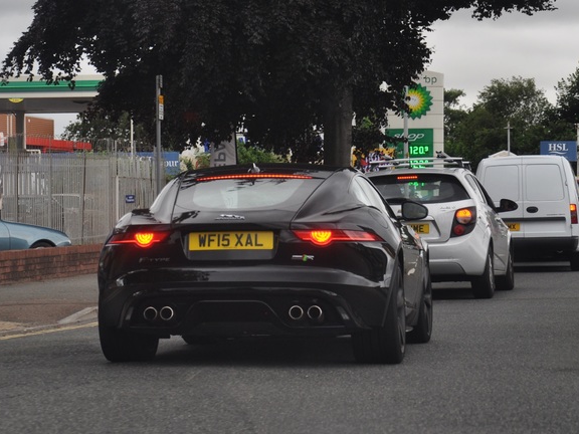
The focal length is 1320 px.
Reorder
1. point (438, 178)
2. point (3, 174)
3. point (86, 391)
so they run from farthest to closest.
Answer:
point (3, 174)
point (438, 178)
point (86, 391)

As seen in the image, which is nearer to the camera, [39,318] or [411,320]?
[411,320]

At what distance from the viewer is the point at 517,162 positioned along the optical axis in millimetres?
21745

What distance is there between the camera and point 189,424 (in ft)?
20.4

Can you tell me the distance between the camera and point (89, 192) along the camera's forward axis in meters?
26.2

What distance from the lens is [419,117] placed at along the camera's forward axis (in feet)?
148

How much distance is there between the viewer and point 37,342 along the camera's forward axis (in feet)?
34.4

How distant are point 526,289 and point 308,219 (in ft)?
32.1

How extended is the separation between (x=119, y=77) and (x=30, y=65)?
83.9 inches

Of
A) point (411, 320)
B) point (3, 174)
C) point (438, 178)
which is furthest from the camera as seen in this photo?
point (3, 174)

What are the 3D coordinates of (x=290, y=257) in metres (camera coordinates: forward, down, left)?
(8.04, 0.25, 0.00)

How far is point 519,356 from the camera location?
9175 mm

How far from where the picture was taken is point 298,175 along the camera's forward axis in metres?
8.68

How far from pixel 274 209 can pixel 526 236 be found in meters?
14.0

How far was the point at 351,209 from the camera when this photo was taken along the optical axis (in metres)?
8.43

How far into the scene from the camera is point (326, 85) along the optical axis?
26.8 meters

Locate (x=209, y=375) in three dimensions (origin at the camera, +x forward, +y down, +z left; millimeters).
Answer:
(7954, 951, 480)

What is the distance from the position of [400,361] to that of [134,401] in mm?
2306

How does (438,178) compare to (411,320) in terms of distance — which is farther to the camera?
(438,178)

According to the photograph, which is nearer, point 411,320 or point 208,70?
point 411,320

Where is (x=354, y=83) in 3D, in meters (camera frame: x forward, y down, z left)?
(26.01, -2.61, -1.27)

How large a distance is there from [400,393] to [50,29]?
22984 mm

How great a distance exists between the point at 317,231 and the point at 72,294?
9009mm
